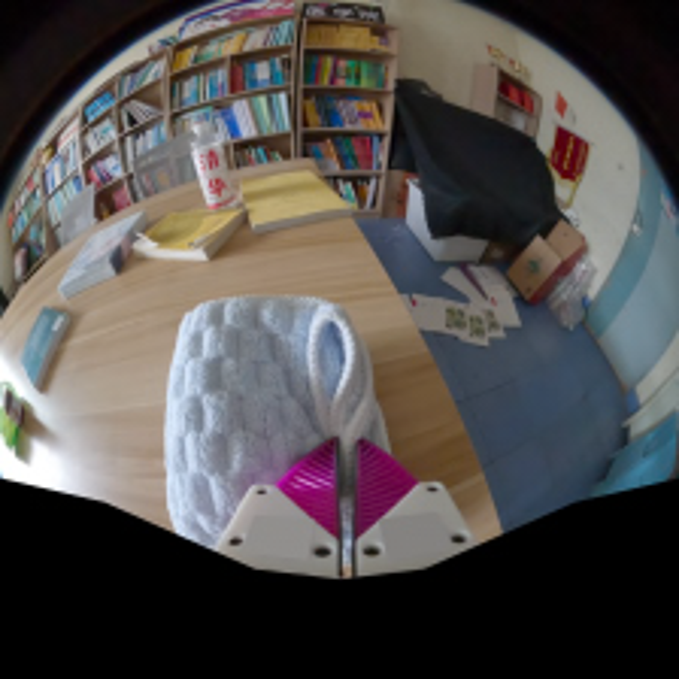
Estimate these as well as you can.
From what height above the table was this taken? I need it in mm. 227
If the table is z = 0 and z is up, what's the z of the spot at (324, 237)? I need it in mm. 0
